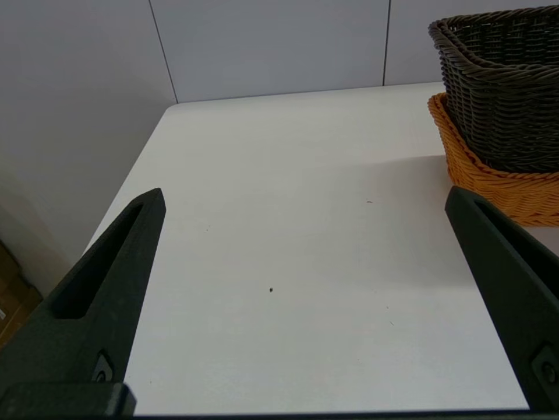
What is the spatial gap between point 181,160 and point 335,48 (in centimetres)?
34.0

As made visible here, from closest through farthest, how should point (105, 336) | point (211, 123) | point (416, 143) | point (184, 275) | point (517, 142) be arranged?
point (105, 336) < point (517, 142) < point (184, 275) < point (416, 143) < point (211, 123)

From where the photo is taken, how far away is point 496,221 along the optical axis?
0.103 meters

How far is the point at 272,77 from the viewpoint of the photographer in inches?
27.67

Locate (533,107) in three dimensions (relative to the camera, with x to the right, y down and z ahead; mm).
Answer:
(209, -84, 305)

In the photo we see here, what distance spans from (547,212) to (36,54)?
32.46 inches

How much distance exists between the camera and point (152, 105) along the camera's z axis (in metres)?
0.744

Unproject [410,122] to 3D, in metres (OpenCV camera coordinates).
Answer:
(0.208, -0.140, 0.597)

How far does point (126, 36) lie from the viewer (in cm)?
65.9

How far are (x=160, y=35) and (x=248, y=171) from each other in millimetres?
326

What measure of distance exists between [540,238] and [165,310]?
1.272 feet

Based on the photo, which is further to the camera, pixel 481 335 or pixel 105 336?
pixel 481 335

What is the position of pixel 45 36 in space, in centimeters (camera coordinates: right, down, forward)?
(-41.1, -30.4, 66.1)

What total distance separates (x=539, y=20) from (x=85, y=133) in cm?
78.9

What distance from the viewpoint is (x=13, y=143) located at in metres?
0.806

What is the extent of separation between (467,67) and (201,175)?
35.4 cm

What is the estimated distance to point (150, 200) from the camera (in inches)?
4.35

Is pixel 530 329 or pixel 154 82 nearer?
pixel 530 329

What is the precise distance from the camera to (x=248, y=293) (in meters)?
0.365

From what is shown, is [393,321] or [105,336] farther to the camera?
[393,321]

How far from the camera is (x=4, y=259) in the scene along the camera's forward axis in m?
1.073

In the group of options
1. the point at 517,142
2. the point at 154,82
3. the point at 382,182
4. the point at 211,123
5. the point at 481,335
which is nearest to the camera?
the point at 481,335

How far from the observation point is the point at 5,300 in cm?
107.5
